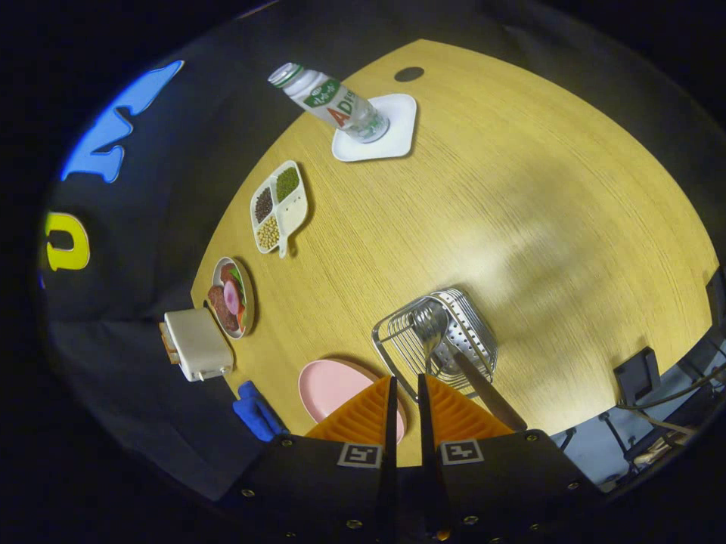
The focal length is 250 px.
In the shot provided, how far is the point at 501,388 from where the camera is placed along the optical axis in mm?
218

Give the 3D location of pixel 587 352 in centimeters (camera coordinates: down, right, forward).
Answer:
(9.6, 23.0, 16.4)

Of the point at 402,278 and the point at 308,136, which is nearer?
the point at 402,278

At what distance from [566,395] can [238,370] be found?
28.19 inches

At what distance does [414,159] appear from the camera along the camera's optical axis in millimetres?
290

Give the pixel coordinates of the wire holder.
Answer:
(438,340)

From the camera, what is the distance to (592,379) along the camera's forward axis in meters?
0.15

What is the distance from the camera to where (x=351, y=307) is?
1.113ft

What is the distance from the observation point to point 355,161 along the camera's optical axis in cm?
34.5

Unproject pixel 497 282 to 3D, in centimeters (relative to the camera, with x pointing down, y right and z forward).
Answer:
(1.1, 14.0, 23.2)

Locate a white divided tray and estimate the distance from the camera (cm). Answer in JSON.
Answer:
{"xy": [279, 205], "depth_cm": 42.2}

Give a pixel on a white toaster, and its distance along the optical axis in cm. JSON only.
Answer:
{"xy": [197, 344], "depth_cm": 51.1}

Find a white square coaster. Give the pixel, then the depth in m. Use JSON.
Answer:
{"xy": [389, 140], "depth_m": 0.307}

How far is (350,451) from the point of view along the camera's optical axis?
0.06 m

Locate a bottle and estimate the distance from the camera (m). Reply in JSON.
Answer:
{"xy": [328, 102], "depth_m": 0.223}

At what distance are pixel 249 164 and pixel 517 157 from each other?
57.3 centimetres

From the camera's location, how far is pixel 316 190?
389 mm

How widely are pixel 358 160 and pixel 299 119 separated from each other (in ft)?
0.91

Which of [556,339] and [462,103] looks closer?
[556,339]

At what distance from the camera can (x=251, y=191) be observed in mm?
521

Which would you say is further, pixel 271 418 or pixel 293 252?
pixel 271 418

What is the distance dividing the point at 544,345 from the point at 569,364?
4.2 cm

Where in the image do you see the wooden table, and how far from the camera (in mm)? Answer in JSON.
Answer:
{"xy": [521, 196], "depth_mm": 216}
